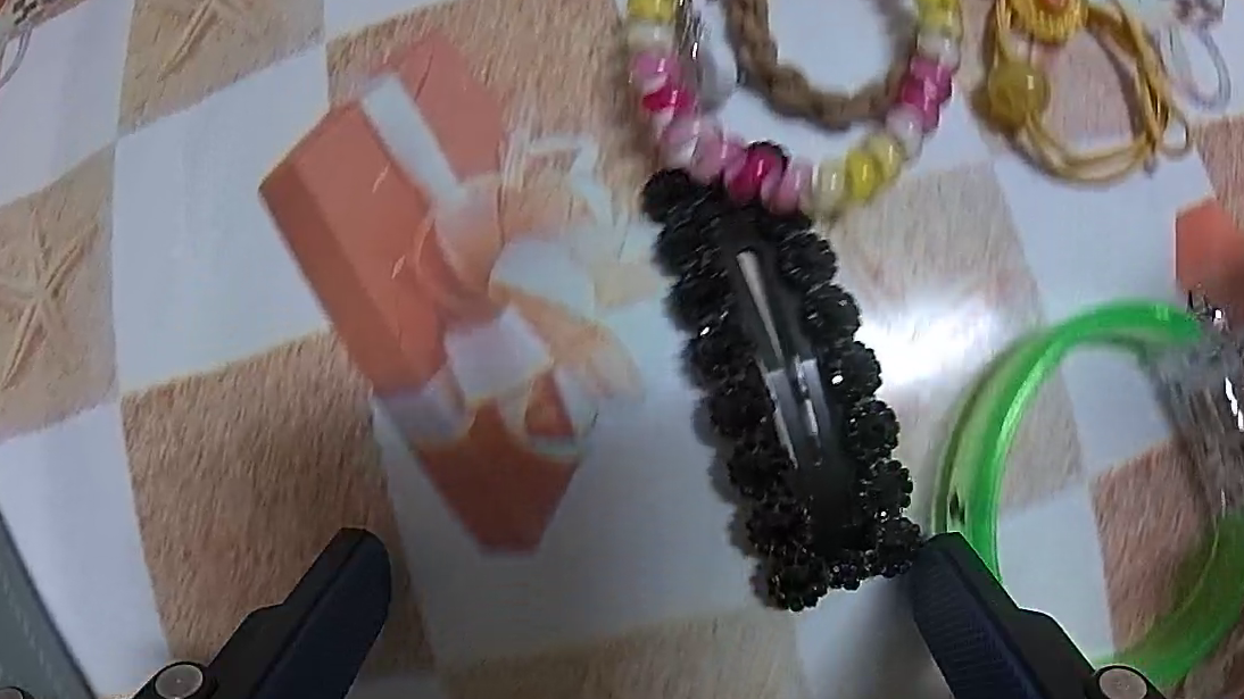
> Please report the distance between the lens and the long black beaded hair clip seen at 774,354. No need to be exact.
0.11 m.
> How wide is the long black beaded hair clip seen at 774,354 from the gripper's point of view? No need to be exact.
0.03 m.
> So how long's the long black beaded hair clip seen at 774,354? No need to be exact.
0.07 m.
